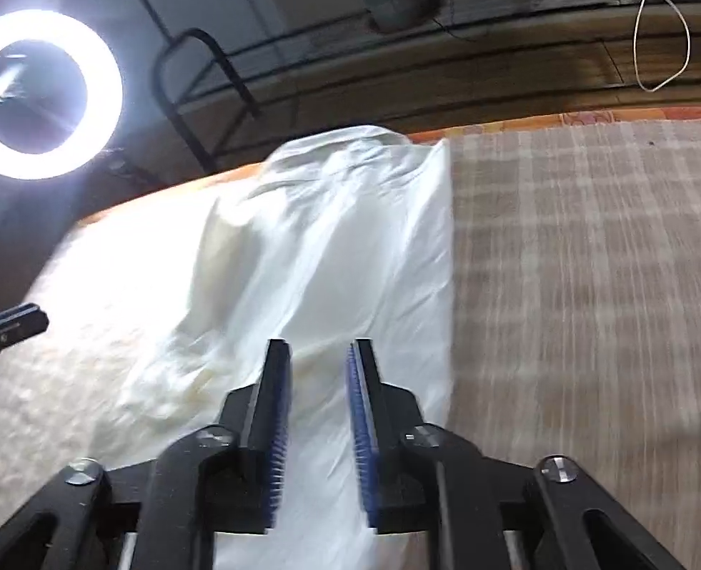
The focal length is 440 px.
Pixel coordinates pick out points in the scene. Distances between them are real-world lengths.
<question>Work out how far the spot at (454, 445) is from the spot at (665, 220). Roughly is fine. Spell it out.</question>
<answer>Two hundred sixty-one millimetres.</answer>
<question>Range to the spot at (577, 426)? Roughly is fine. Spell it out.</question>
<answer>Two hundred one millimetres.</answer>
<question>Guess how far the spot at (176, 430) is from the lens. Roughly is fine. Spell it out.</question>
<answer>Two hundred sixty-four millimetres.</answer>
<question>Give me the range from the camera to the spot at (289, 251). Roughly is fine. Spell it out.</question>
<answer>Three hundred thirty-five millimetres.</answer>
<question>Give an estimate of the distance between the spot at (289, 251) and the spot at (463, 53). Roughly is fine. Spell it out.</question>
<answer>Nine hundred fifty-three millimetres.</answer>
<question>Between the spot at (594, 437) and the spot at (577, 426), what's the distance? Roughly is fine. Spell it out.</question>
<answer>Twelve millimetres.</answer>
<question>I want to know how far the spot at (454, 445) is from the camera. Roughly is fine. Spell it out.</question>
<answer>Seventy-eight millimetres.</answer>
